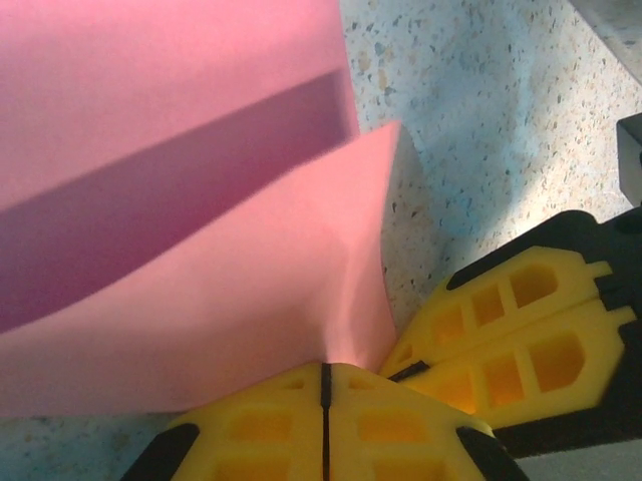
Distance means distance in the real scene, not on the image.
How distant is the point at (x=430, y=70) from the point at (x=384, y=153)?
about 2.7cm
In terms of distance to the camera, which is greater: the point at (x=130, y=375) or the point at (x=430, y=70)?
the point at (x=430, y=70)
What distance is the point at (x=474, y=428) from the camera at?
about 6.1cm
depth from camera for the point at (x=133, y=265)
about 6.3cm
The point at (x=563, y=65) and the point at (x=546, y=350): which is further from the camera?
the point at (x=563, y=65)
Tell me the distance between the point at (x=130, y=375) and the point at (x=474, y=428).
about 5.6cm
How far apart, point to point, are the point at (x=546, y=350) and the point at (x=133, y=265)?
about 7.9cm
